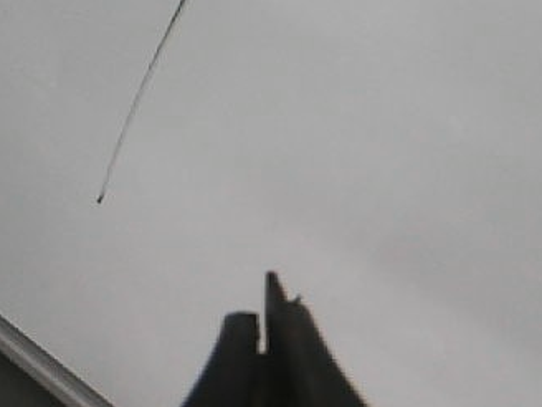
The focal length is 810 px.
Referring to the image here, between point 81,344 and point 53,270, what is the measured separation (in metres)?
0.04

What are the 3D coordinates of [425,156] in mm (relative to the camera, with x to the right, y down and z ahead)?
(61, -19, 324)

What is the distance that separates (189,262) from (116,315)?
56 mm

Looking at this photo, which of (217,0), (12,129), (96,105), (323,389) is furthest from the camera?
(12,129)

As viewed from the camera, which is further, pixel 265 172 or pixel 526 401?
pixel 265 172

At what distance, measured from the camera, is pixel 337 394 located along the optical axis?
0.09 m

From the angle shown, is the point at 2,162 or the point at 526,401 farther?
the point at 2,162

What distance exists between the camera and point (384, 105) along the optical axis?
12.98 inches

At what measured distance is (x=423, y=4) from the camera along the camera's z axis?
1.033 ft

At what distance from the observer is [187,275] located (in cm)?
39.4

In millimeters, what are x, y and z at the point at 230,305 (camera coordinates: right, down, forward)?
(-19, 47, 384)

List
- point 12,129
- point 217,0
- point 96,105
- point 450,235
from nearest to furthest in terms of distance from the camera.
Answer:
point 450,235, point 217,0, point 96,105, point 12,129

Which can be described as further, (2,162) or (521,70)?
(2,162)

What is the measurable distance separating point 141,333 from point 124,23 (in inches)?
6.05

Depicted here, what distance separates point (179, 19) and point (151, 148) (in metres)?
0.06

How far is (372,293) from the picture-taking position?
1.136 feet

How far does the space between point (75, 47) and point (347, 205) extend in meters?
0.16

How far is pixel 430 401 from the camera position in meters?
0.34

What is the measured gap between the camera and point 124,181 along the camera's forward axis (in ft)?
1.32

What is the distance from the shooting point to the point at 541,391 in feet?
1.03

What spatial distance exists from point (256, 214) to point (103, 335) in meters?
0.12

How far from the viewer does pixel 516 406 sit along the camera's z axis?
0.32 meters

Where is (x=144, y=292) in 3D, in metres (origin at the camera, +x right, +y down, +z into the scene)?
(-0.063, 0.044, 0.408)
